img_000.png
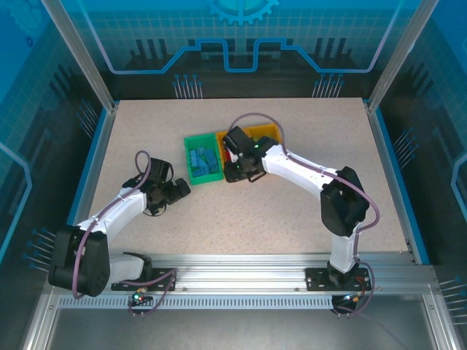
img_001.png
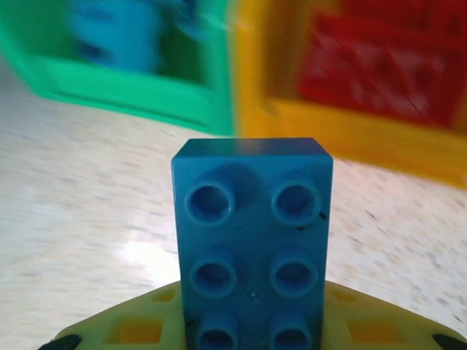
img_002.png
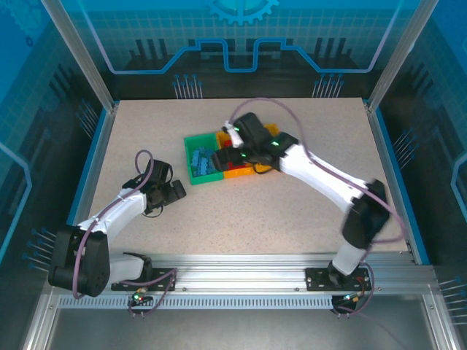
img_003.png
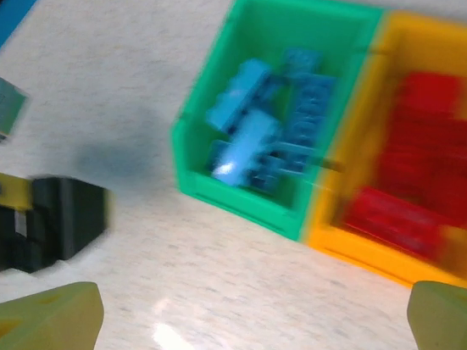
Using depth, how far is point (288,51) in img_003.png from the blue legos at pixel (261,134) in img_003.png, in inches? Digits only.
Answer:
3.9
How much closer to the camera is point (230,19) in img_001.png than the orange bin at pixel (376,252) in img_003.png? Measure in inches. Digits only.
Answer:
4.7
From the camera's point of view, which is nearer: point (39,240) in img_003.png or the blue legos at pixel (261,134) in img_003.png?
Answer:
point (39,240) in img_003.png
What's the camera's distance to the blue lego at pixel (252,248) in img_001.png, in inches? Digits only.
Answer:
2.7
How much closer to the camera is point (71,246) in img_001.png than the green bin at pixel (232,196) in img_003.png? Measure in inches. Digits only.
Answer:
1.9
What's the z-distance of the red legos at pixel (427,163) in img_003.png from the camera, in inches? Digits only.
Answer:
9.7
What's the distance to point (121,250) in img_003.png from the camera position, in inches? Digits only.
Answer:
13.3
